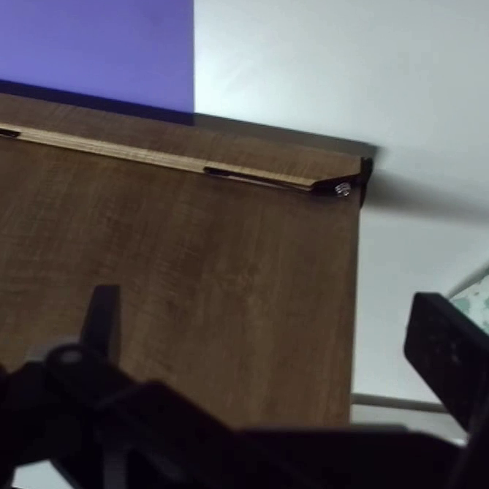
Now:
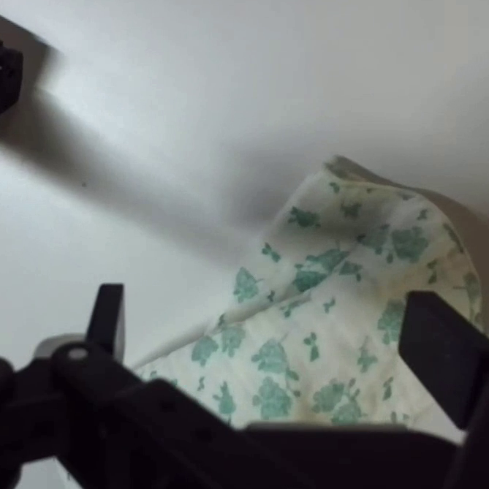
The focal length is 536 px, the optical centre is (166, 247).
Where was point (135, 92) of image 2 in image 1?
[433, 155]
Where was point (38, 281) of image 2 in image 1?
[383, 263]
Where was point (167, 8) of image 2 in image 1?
[448, 112]
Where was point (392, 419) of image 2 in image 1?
out of view
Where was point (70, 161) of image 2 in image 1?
[397, 198]
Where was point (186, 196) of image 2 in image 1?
[470, 198]
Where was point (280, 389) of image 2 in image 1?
out of view
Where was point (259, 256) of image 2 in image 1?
out of view
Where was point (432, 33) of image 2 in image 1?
out of view
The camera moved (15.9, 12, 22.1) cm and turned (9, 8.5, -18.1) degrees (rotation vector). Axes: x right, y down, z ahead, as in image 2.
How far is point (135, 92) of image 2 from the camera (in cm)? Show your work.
Same point in image 1: (433, 155)
Lens distortion: small
Without the rotation = (433, 155) rotated by (-9, -8.5, 18.1) degrees = (342, 311)
Disparity in y = 311 - 92 = 219 px
Pixels from centre = 311 - 247 = 64 px
Depth = (focal length × move down - pixels from centre × move ahead) / disparity = (536 × 12 - 64 × 22.1) / 219 = (6432 - 1414.4) / 219 = 5017.6 / 219 = 22.9 cm
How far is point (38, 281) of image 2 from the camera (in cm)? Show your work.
Same point in image 1: (383, 263)
Lens distortion: small
Without the rotation = (383, 263) rotated by (-9, -8.5, 18.1) degrees = (272, 398)
Disparity in x = 272 - 38 = 234 px
Pixels from centre = 272 - 166 = 106 px
Depth = (focal length × move right - pixels from centre × move ahead) / disparity = (536 × 15.9 - 106 × 22.1) / 234 = (8522.4 - 2342.6) / 234 = 6179.8 / 234 = 26.4 cm
